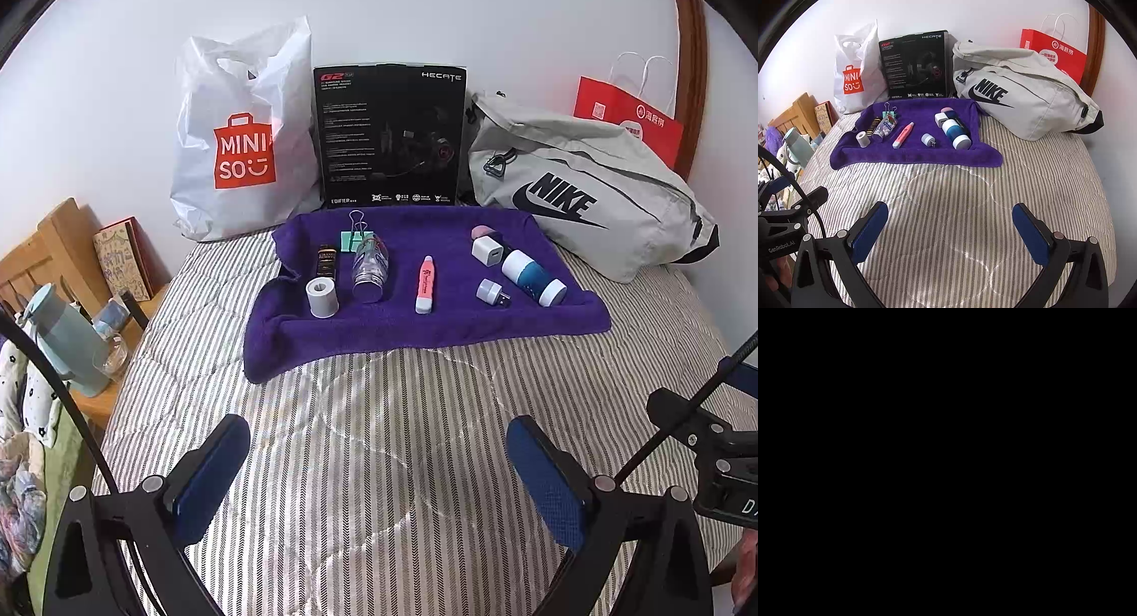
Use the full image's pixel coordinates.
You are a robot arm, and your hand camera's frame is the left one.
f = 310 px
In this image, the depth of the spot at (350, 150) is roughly forty-two centimetres.
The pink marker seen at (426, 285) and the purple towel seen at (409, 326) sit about eight centimetres from each other.
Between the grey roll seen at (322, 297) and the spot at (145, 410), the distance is twenty-three centimetres.
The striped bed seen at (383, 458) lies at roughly twenty-two centimetres from the camera.
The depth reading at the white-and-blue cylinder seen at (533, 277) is thirty-one centimetres.
